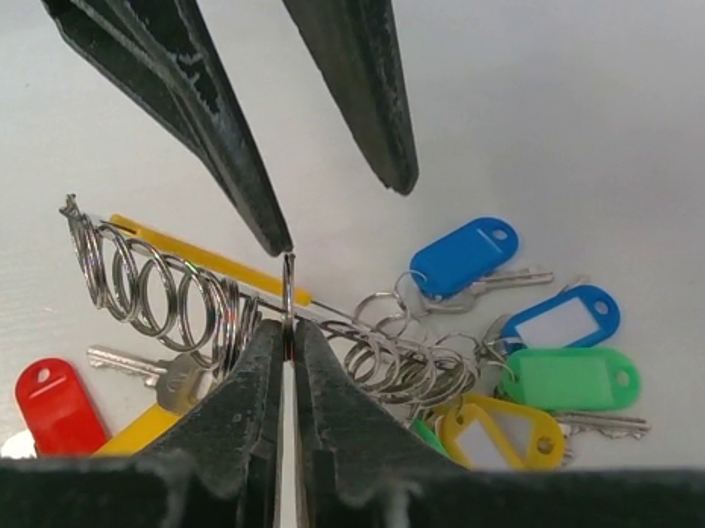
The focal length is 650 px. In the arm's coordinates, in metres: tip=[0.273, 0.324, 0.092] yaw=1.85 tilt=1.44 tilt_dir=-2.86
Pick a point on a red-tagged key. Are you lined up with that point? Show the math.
Red-tagged key: at (61, 418)
Where the gripper would land if lowered straight down: (307, 446)
Offset right in the picture ≈ -0.087 m
Offset up in the picture ≈ 0.009 m
Picture right, in the arm's axes = (cos(yaw), sin(yaw)) = (cos(1.85), sin(1.85)) = (-0.276, 0.961)
Picture up, in the arm's axes = (-sin(yaw), cos(yaw)) = (-0.961, -0.276)
Move = offset right × picture right + offset up × picture up = -0.087 × (-0.276, 0.961) + 0.009 × (-0.961, -0.276) = (0.015, -0.086) m
Goal = tip + move = (0.273, 0.324) + (0.015, -0.086) = (0.288, 0.238) m
Distance to move = √(0.015² + (-0.086)²) = 0.087 m
Lined up (within 0.02 m)? 0.087 ≥ 0.02, so no
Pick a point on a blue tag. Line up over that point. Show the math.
Blue tag: at (463, 258)
Where the gripper would land if lowered straight down: (307, 446)
Offset right in the picture ≈ 0.063 m
Offset up in the picture ≈ 0.069 m
Picture right, in the arm's axes = (cos(yaw), sin(yaw)) = (cos(1.85), sin(1.85)) = (-0.276, 0.961)
Picture up, in the arm's axes = (-sin(yaw), cos(yaw)) = (-0.961, -0.276)
Move = offset right × picture right + offset up × picture up = 0.063 × (-0.276, 0.961) + 0.069 × (-0.961, -0.276) = (-0.084, 0.041) m
Goal = tip + move = (0.273, 0.324) + (-0.084, 0.041) = (0.189, 0.365) m
Distance to move = √((-0.084)² + 0.041²) = 0.093 m
Already lined up (within 0.02 m)? 0.093 ≥ 0.02, so no
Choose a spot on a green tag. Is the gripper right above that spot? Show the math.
Green tag: at (573, 380)
Where the gripper would land if lowered straight down: (307, 446)
Offset right in the picture ≈ 0.095 m
Offset up in the picture ≈ 0.020 m
Picture right, in the arm's axes = (cos(yaw), sin(yaw)) = (cos(1.85), sin(1.85)) = (-0.276, 0.961)
Picture up, in the arm's axes = (-sin(yaw), cos(yaw)) = (-0.961, -0.276)
Move = offset right × picture right + offset up × picture up = 0.095 × (-0.276, 0.961) + 0.020 × (-0.961, -0.276) = (-0.045, 0.086) m
Goal = tip + move = (0.273, 0.324) + (-0.045, 0.086) = (0.228, 0.410) m
Distance to move = √((-0.045)² + 0.086²) = 0.097 m
Lined up (within 0.02 m)? 0.097 ≥ 0.02, so no
